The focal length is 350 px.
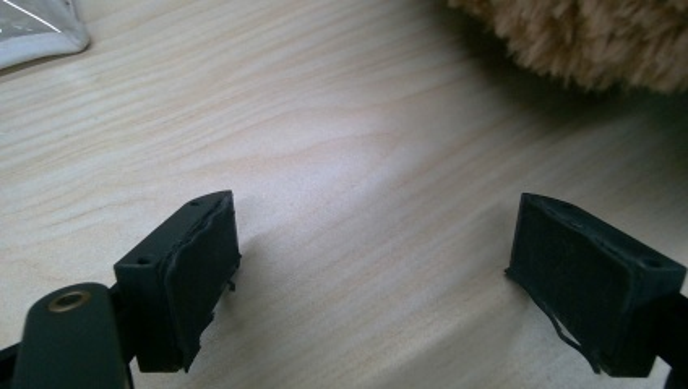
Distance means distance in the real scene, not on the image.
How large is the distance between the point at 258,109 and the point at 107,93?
0.06 m

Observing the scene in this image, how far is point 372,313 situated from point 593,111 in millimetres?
112

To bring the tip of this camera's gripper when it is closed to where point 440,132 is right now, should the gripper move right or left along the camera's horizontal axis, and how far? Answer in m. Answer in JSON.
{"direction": "right", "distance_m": 0.025}

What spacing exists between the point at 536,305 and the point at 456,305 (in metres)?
0.02

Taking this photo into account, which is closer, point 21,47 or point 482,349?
point 482,349

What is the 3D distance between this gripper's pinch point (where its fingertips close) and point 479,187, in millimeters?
36

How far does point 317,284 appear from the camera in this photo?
10.1cm

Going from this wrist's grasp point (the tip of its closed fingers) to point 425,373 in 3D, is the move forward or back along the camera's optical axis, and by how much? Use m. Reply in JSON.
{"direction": "back", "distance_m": 0.023}

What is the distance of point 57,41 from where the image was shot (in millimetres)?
140

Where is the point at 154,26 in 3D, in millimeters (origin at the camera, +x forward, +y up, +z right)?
(152, 73, -82)

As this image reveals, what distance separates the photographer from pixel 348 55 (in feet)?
0.47

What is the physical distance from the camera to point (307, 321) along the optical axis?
97 mm

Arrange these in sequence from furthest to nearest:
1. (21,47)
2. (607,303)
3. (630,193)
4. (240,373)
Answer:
(21,47)
(630,193)
(240,373)
(607,303)

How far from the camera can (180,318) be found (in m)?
0.06

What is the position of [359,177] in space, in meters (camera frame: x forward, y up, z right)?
(0.117, 0.006, 0.005)

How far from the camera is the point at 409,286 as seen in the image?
0.331 ft

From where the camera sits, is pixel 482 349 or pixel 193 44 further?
pixel 193 44

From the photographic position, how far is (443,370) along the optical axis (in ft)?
0.30

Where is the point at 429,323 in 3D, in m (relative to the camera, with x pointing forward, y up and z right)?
(0.096, -0.035, 0.023)

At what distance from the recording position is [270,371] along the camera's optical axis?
0.298 feet

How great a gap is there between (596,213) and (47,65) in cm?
21.0

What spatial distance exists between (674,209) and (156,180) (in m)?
0.17

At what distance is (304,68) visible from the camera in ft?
0.46

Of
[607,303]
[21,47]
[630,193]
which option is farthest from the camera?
[21,47]

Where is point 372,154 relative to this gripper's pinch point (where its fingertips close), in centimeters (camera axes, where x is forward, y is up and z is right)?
(0.8, 2.1, 0.0)

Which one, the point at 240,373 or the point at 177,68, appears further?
the point at 177,68

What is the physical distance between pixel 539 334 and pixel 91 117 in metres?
0.16
